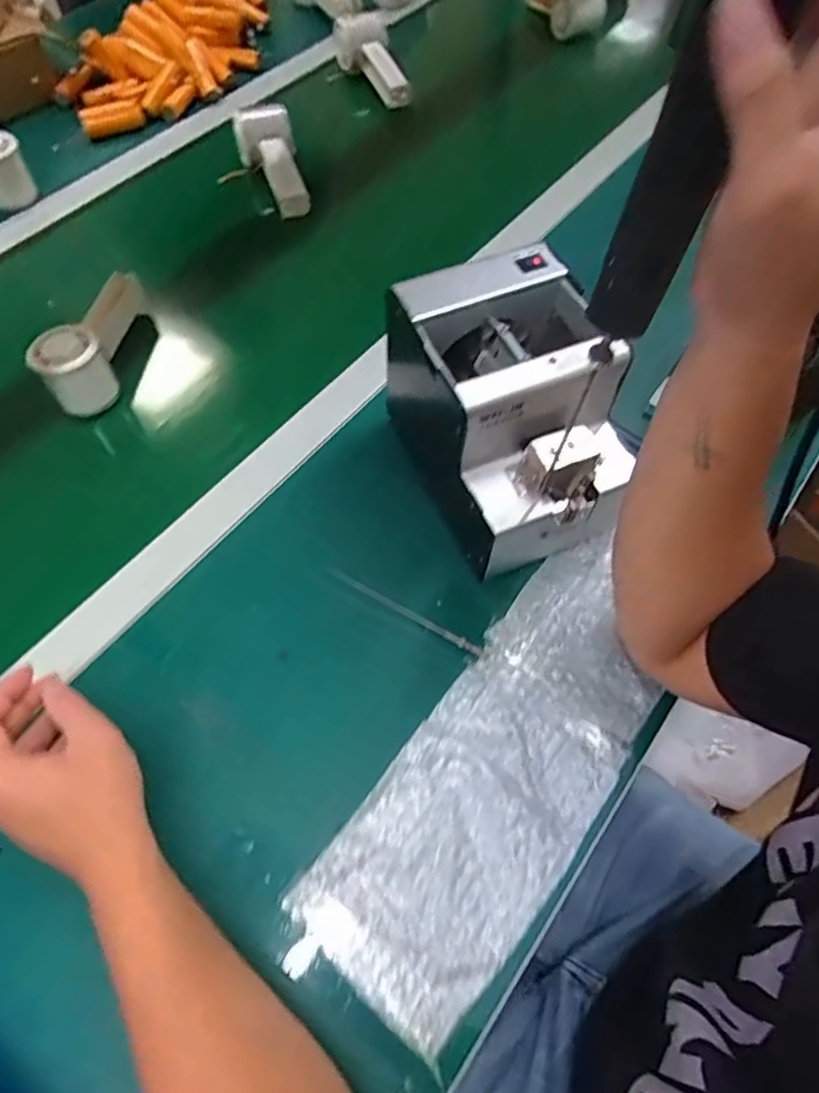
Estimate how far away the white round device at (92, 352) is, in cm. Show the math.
Edge pixels: (33, 373), (140, 283)
True span ≈ 12.5 cm
Apparent span = √((140 - 33)² + (373 - 283)²) = 140 px
Focal length ≈ 650 px
Distance from the camera = focal length × true span / apparent span = 650 × 12.5 / 140 = 58.0 cm
